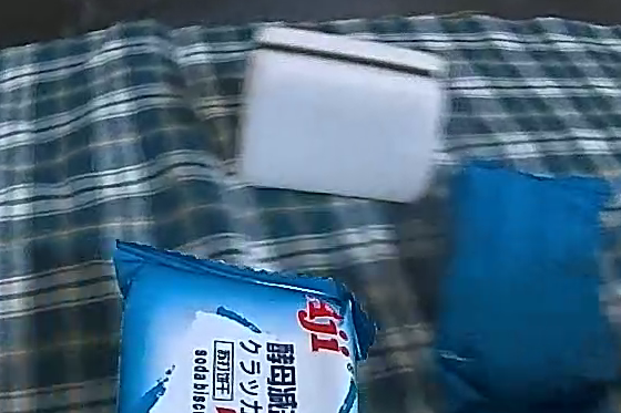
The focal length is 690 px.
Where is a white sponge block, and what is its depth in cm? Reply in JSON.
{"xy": [339, 112], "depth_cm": 19.9}
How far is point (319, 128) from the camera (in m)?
0.204
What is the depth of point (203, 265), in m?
0.138
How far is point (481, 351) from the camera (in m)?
0.161
